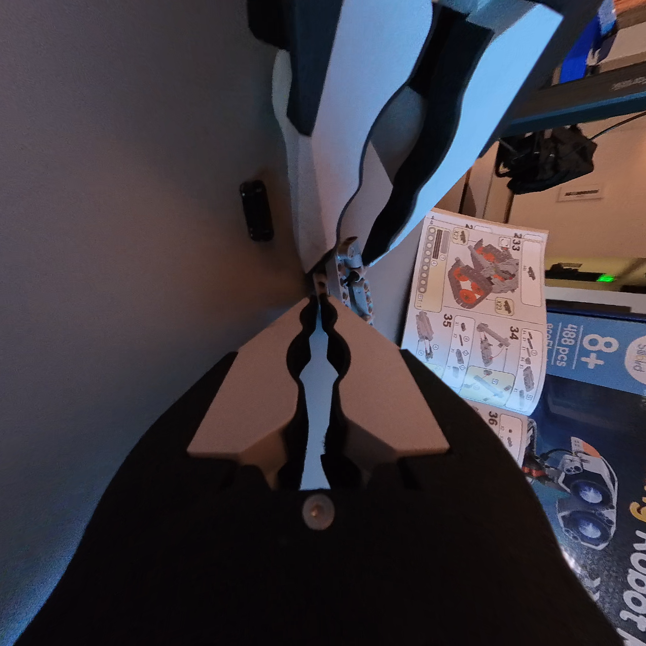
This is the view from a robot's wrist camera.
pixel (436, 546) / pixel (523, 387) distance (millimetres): 253
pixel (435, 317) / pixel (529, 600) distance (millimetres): 235
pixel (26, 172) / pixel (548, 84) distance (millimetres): 2251
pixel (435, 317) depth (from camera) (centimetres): 26
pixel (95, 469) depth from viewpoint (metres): 0.09
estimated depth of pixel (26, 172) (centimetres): 6
